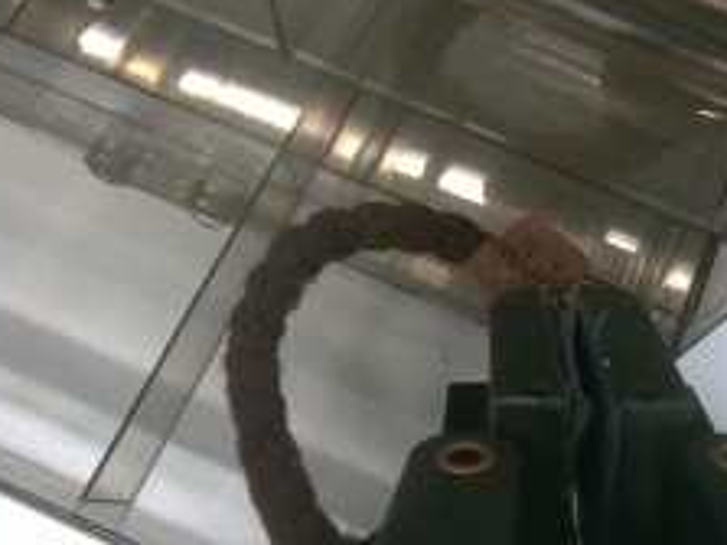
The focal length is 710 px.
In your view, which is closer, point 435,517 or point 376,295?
point 435,517

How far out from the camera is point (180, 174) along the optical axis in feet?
0.62

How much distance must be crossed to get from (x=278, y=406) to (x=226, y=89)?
5.05 inches

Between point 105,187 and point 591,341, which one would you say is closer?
point 591,341

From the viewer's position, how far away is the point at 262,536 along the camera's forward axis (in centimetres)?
15.5

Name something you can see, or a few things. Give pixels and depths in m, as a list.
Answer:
- small tan tag [529, 259]: 0.094 m

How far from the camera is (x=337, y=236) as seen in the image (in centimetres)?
9.7

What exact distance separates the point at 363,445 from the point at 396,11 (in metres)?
0.10

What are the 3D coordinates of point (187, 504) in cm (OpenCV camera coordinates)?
(-3.7, 5.0, 16.0)

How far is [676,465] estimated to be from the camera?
0.225 feet

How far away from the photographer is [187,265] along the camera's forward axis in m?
0.18

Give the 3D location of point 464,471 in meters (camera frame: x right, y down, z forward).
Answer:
(0.010, 0.019, 0.067)

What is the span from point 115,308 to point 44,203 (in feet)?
0.11

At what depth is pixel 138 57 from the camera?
20.4cm

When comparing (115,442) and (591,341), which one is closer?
(591,341)

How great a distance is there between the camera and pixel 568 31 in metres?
0.08

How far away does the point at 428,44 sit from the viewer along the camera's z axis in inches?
3.89

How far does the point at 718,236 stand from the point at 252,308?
0.07m
